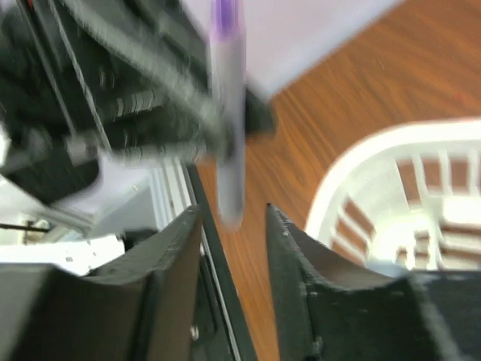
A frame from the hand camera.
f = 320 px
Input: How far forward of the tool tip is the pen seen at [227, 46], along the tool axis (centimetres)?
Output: Around 1.8cm
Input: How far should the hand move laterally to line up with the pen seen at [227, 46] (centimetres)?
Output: 0.1cm left
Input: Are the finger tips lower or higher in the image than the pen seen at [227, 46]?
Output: Lower
